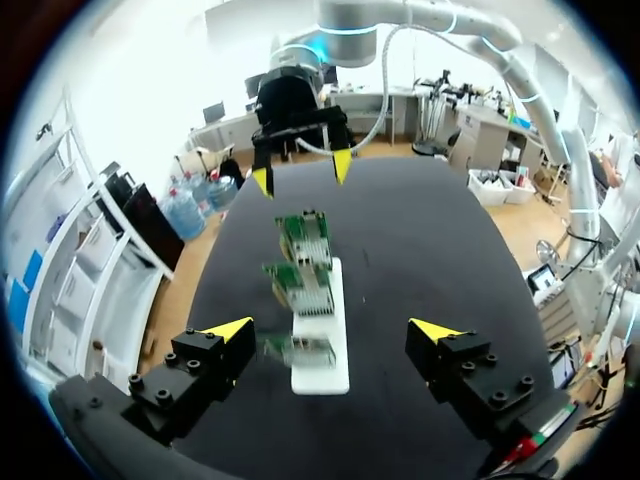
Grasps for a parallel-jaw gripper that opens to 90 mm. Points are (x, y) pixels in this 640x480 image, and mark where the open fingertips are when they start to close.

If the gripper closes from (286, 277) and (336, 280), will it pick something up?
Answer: No

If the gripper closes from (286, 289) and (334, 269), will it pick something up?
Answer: No

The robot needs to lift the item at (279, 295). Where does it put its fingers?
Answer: [[262, 283], [341, 275]]

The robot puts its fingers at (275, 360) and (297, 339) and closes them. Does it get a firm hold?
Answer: No

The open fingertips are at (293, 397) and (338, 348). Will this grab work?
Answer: No

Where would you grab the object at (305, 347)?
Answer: [[292, 373], [304, 325]]

